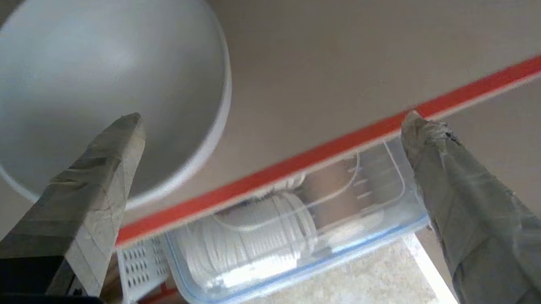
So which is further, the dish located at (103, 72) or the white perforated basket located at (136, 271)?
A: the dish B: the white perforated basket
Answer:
B: the white perforated basket
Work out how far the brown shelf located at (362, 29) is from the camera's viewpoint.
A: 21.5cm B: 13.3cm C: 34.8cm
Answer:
A: 21.5cm
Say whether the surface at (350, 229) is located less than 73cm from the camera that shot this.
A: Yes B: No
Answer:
A: Yes
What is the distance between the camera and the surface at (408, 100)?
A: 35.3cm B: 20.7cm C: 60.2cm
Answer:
B: 20.7cm
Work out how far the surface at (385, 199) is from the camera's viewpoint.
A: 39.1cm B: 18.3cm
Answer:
A: 39.1cm
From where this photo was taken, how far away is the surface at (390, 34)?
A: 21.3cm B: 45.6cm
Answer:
A: 21.3cm
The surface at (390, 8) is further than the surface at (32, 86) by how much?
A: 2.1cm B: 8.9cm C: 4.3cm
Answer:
C: 4.3cm
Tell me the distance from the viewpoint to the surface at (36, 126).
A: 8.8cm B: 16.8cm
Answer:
B: 16.8cm
